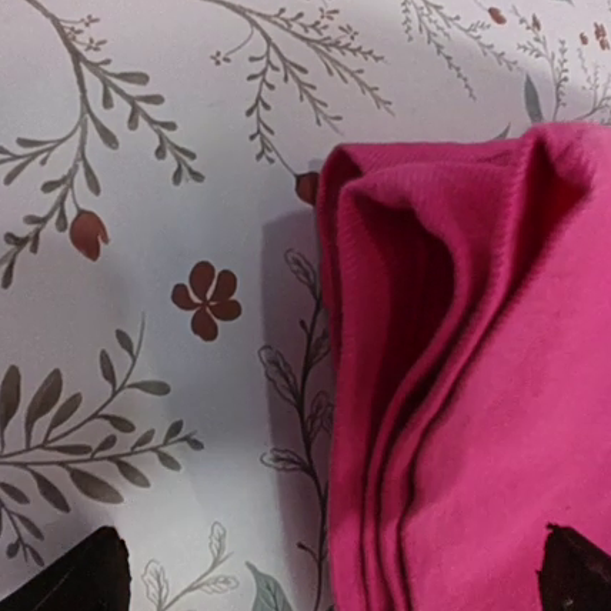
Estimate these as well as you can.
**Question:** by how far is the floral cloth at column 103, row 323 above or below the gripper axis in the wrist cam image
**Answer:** up: 43 millimeters

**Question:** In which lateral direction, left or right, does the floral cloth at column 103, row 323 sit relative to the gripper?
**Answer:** left

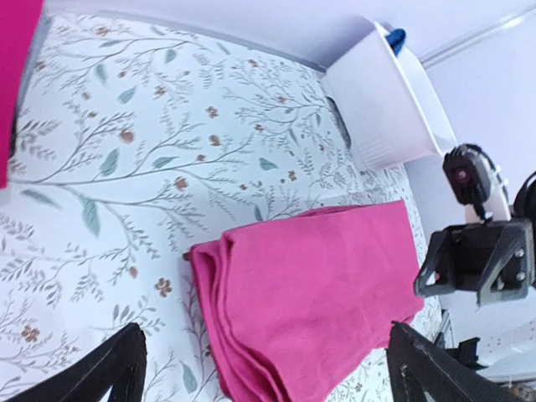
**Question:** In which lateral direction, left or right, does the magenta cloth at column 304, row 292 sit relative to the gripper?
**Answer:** right

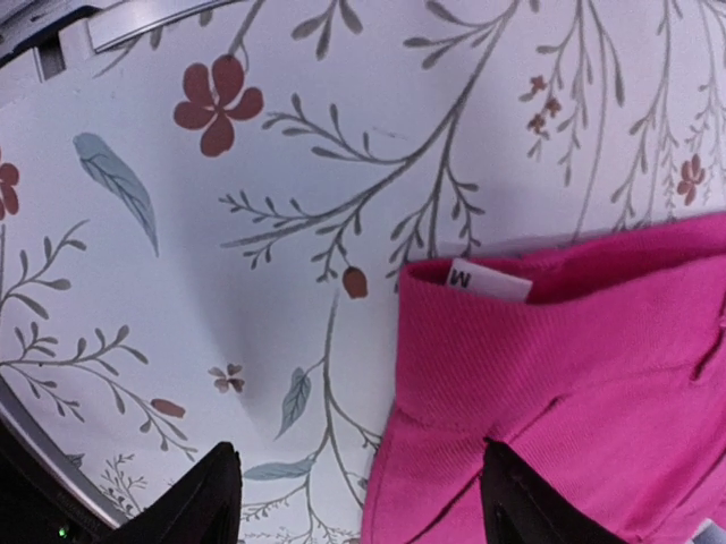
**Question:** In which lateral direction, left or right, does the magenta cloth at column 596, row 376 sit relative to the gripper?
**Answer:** right

